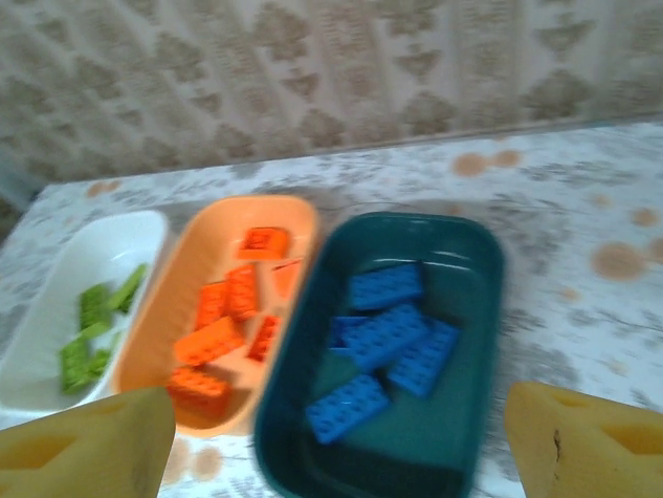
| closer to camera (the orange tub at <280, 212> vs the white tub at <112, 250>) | orange tub |
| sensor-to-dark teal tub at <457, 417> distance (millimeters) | 323 |
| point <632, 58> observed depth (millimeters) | 396 |
